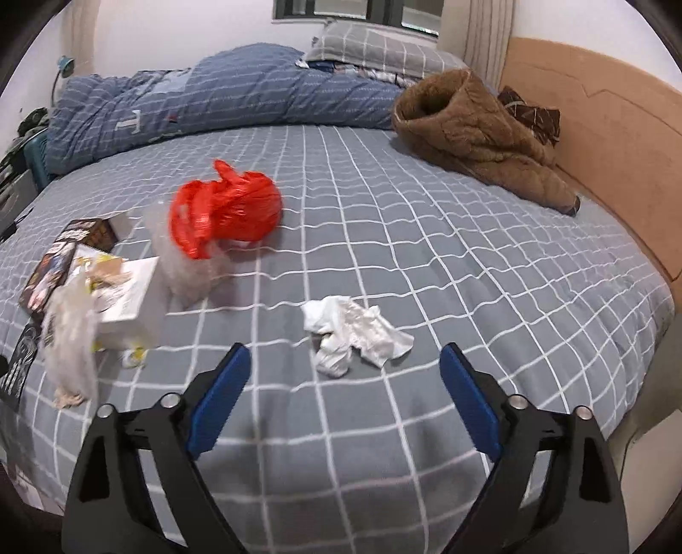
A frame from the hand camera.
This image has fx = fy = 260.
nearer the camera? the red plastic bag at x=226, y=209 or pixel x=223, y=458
pixel x=223, y=458
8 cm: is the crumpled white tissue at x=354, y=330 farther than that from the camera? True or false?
true
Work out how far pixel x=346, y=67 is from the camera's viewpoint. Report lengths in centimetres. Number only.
67.5
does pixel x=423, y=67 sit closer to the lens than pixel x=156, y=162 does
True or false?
false
